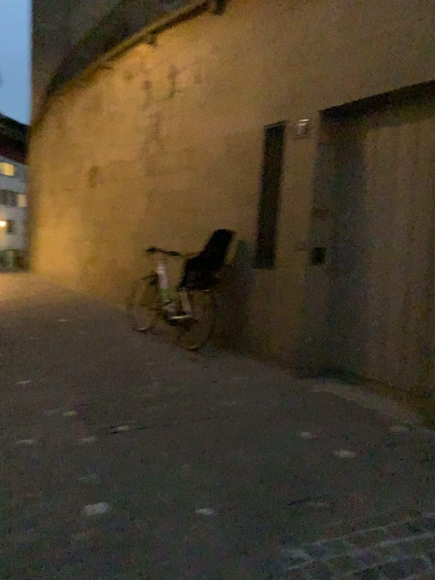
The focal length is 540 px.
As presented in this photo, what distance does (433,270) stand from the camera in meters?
3.90

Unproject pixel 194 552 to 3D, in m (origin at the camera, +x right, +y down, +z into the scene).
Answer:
(-0.09, 1.08, 2.28)

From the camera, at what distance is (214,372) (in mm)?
4983

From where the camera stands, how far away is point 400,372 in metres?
4.17

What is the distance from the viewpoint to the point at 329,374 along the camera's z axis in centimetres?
489

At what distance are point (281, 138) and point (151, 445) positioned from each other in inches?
116

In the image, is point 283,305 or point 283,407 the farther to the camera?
point 283,305

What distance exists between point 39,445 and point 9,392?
1157mm

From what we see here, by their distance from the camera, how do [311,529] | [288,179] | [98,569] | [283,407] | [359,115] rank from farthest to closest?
[288,179] > [359,115] > [283,407] > [311,529] > [98,569]

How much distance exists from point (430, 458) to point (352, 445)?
1.49ft

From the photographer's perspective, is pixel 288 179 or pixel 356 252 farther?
pixel 288 179

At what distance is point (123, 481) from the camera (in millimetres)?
2894

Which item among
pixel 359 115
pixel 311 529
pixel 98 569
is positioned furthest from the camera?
pixel 359 115

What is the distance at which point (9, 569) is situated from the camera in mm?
2164

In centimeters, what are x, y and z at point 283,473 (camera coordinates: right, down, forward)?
(36, 101, 300)

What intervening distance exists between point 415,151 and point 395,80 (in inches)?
21.2

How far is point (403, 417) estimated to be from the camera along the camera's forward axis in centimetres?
389

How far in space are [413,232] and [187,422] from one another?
2.17m

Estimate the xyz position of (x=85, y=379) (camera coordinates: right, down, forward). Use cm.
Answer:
(-113, 77, 467)

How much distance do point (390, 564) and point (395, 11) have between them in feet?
11.7

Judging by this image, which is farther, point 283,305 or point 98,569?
point 283,305

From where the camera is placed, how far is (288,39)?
483 centimetres

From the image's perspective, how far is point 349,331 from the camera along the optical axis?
15.2 feet
